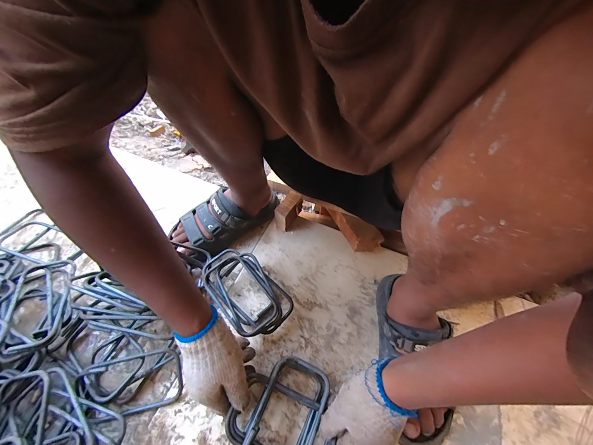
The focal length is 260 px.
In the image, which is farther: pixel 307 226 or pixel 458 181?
pixel 307 226

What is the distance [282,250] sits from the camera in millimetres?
560

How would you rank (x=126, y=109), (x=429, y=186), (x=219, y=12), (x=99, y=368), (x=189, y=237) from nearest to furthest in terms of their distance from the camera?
(x=219, y=12) < (x=429, y=186) < (x=126, y=109) < (x=99, y=368) < (x=189, y=237)

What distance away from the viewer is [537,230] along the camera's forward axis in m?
0.139

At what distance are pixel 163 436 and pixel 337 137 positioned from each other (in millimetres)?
472

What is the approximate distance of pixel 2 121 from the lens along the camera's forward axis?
19.8cm

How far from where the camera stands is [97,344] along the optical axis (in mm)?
437

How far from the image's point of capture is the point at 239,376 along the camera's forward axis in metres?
0.324

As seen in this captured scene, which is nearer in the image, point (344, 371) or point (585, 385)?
point (585, 385)

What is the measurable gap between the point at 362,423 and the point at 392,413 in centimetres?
3.8

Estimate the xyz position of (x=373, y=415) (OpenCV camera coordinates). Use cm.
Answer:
(8.2, 20.5, 27.2)

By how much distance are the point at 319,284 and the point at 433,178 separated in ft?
1.239

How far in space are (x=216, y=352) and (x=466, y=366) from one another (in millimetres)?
260

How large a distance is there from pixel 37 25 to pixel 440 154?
258 mm

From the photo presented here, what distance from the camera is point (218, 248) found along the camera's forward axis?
53.3cm

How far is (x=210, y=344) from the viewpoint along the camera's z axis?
0.991ft

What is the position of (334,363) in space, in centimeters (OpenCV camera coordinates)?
(6.5, 24.1, 43.9)

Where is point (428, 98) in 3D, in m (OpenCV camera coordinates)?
(0.085, -0.080, 0.165)

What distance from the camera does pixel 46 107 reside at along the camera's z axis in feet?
0.615

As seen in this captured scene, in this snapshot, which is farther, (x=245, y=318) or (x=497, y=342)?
(x=245, y=318)

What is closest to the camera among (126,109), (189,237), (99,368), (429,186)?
(429,186)

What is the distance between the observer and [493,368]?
21.3cm

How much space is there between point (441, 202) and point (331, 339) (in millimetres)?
361
